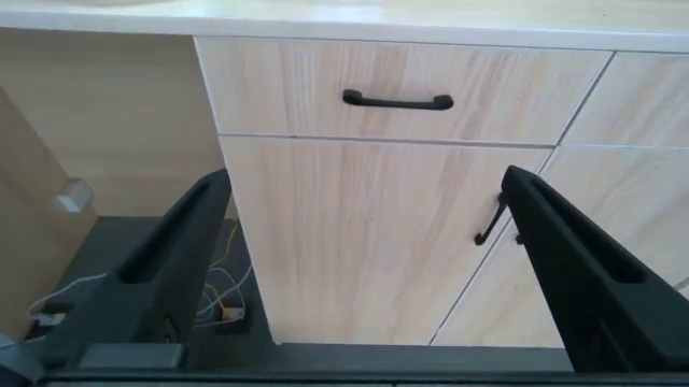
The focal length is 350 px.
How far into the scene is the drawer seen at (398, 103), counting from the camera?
The picture puts the drawer seen at (398, 103) at a depth of 14.3 inches.
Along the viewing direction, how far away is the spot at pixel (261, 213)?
The spot at pixel (261, 213) appears at a camera distance of 20.3 inches.
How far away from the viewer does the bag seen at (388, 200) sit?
I don't see the bag anywhere in the frame.
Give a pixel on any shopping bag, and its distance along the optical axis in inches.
I can't find the shopping bag in this picture.
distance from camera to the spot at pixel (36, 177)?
Seen from the camera, the spot at pixel (36, 177) lies at a depth of 43.5 inches.
